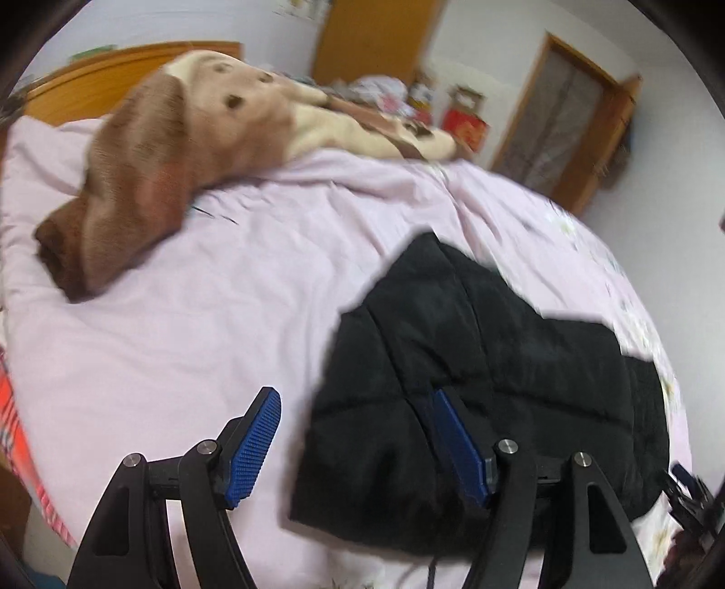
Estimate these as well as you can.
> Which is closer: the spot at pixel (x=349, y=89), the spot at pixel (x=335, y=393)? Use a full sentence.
When the spot at pixel (x=349, y=89) and the spot at pixel (x=335, y=393) are compared by distance to the camera, the closer is the spot at pixel (x=335, y=393).
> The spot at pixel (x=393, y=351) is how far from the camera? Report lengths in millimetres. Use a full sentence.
The distance from the camera to the spot at pixel (x=393, y=351) is 182 mm.
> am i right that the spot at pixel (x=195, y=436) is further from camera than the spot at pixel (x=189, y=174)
No
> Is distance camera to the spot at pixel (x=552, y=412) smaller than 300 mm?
Yes
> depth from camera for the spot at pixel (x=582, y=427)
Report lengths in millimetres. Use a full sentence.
The spot at pixel (x=582, y=427) is at a depth of 168 mm.
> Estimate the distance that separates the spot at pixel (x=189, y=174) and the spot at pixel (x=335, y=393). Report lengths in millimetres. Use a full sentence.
Between the spot at pixel (x=189, y=174) and the spot at pixel (x=335, y=393), the distance is 388 mm.
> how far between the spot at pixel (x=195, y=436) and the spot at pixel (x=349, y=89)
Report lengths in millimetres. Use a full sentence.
The direct distance between the spot at pixel (x=195, y=436) and the spot at pixel (x=349, y=89) works out to 2022 mm.
